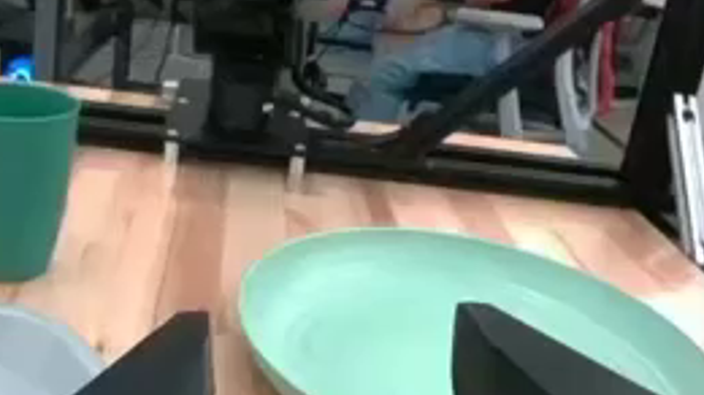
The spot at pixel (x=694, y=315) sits 61.9 cm from the camera.
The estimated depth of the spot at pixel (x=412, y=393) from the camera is 44.8 cm.
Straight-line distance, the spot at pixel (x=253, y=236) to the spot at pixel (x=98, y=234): 10.7 cm.
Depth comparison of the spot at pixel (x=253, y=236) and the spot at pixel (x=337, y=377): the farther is the spot at pixel (x=253, y=236).
